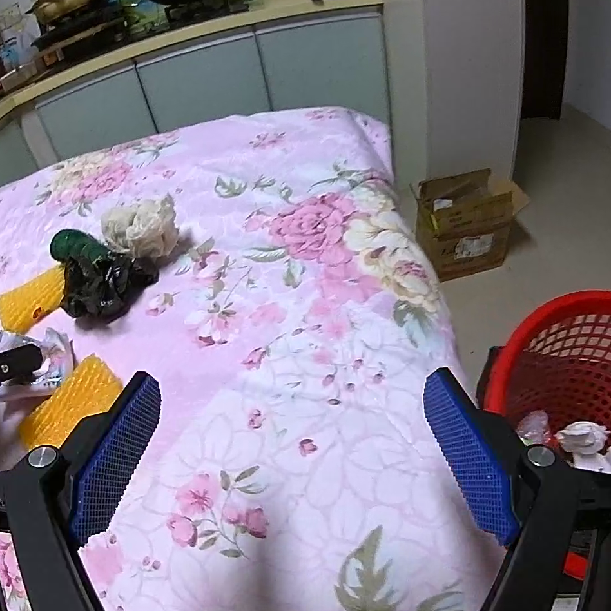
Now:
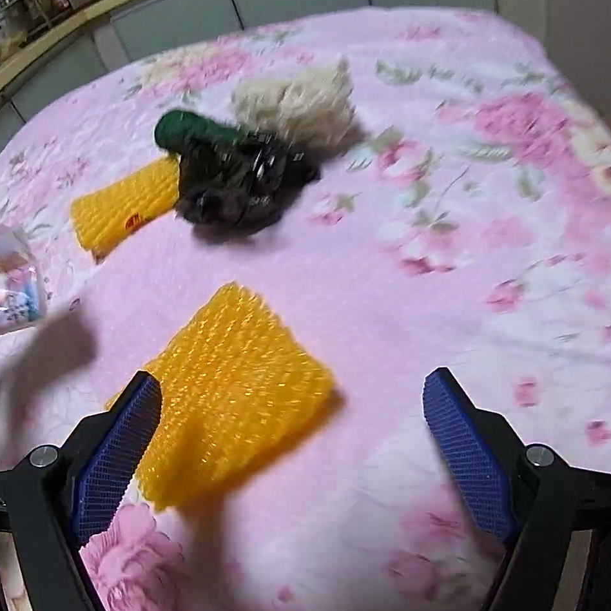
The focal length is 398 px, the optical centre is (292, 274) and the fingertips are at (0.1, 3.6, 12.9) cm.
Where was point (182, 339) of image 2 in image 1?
[61, 390]
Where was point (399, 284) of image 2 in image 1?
[192, 353]
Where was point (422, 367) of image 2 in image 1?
[194, 406]
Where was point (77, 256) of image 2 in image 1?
[2, 336]
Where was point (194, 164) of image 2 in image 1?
[71, 276]
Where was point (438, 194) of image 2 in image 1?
[229, 289]
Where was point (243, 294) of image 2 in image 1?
[96, 362]
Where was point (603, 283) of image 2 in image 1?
[332, 345]
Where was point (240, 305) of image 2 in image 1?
[94, 368]
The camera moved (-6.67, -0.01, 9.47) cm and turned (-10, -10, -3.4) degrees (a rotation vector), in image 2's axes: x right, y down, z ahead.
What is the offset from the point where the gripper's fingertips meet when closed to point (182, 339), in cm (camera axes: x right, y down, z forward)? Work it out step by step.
Match in image 1: (61, 390)
Lens distortion: too large to triangulate
Estimated depth: about 14.9 cm
Right of the camera: about -4.3 cm
Down from the camera: about 2.5 cm
From the fingertips = (right, down, depth) - fingertips = (-4.3, 2.5, 14.9) - (0.1, 3.6, 12.9) = (-4.4, -1.1, 2.0) cm
Between the fingers? no
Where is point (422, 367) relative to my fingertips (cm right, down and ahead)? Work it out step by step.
Match in image 1: (194, 406)
Lens distortion: too large to triangulate
Estimated depth: about 13.4 cm
Right of the camera: about 4.6 cm
Down from the camera: about 3.3 cm
From the fingertips = (right, down, depth) - fingertips = (4.6, 3.3, 13.4) - (0.1, 3.6, 12.9) = (4.5, -0.3, 0.5) cm
Between the fingers? maybe
